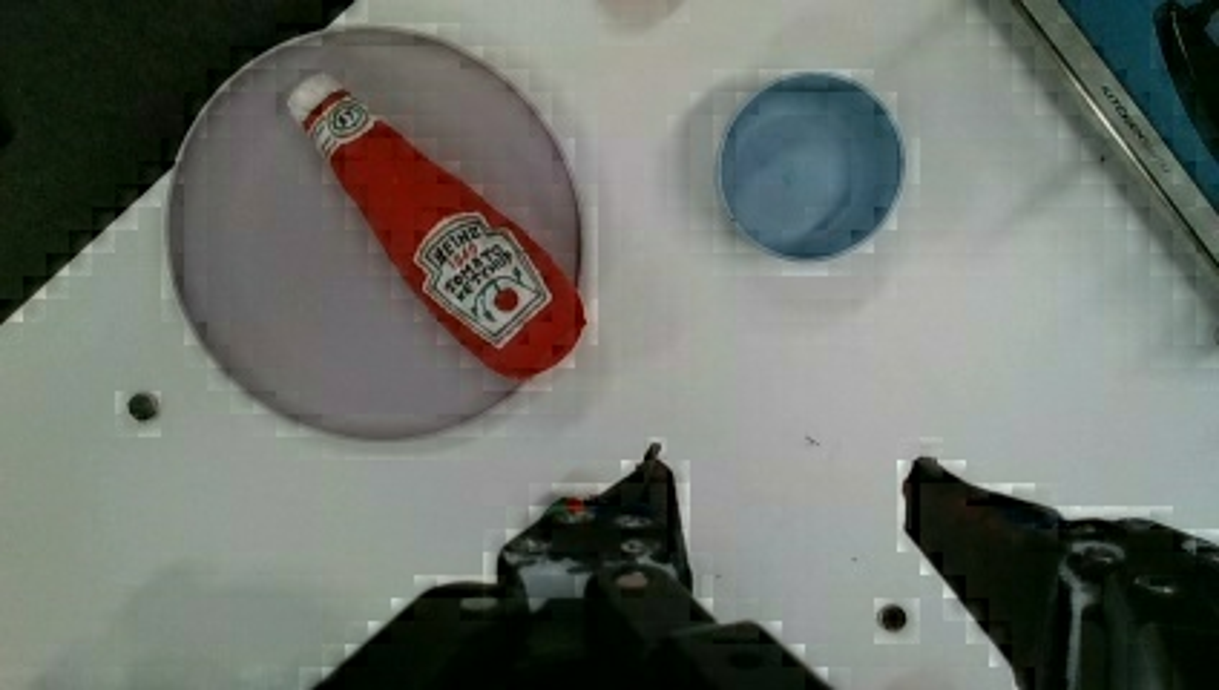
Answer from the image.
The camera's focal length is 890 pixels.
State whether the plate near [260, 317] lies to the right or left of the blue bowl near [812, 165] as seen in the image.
Left
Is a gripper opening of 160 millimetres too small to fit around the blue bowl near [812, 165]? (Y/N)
N
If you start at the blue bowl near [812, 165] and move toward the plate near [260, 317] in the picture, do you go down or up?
Down
